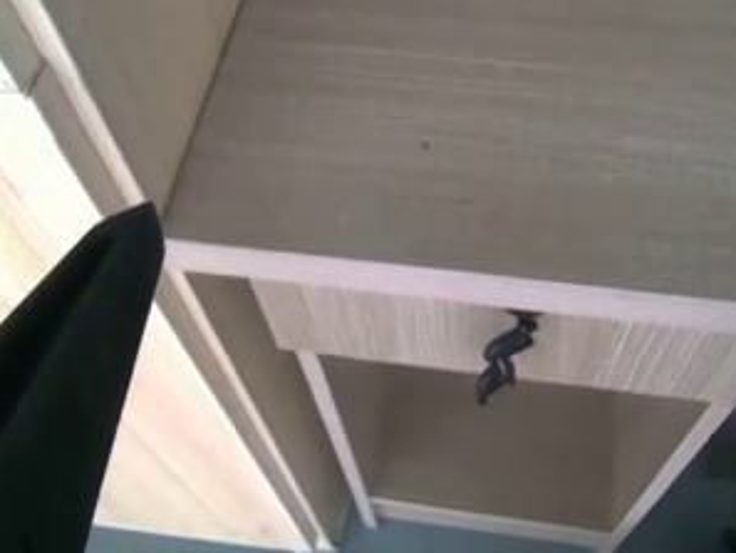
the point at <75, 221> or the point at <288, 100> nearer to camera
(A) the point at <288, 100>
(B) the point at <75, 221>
(B)
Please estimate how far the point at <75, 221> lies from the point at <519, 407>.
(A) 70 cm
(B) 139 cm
(A)
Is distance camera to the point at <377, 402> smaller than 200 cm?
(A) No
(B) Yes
(B)
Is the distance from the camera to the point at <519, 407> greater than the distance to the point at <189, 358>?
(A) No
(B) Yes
(B)
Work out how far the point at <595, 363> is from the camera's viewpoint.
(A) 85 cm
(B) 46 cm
(B)
